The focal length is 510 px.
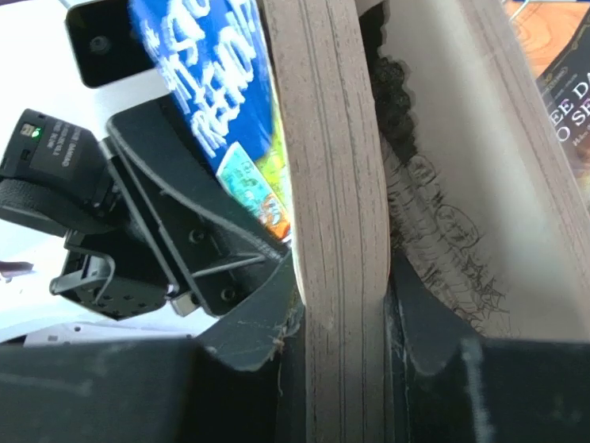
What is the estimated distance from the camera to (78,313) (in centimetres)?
42.0

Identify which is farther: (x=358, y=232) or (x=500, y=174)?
(x=500, y=174)

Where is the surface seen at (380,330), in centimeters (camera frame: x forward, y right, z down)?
(10.2, 1.7, 2.2)

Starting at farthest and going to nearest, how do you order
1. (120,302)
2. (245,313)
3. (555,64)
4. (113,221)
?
1. (555,64)
2. (120,302)
3. (113,221)
4. (245,313)

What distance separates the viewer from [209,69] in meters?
0.160

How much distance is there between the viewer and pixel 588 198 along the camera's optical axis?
14.35 inches

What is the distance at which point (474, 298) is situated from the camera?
14.6cm

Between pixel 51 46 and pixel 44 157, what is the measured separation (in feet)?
1.490

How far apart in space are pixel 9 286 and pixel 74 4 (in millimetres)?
270

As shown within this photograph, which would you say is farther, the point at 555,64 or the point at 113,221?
the point at 555,64

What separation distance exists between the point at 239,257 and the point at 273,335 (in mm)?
132

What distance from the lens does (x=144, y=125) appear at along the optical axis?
221mm

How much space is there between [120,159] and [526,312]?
0.178 metres

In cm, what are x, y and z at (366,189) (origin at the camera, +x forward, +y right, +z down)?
(10.0, 1.4, -0.6)

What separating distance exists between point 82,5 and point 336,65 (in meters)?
0.159

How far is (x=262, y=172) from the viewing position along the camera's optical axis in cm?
17.4

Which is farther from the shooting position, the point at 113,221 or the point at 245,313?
the point at 113,221

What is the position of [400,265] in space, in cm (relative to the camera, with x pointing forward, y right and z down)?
(11.8, 2.5, 1.0)

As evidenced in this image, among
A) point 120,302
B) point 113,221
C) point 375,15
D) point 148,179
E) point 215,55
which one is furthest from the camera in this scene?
point 120,302

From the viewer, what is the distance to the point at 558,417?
32 millimetres

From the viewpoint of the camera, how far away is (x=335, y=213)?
100mm

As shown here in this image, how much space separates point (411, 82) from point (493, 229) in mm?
46

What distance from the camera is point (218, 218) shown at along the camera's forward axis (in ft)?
0.665
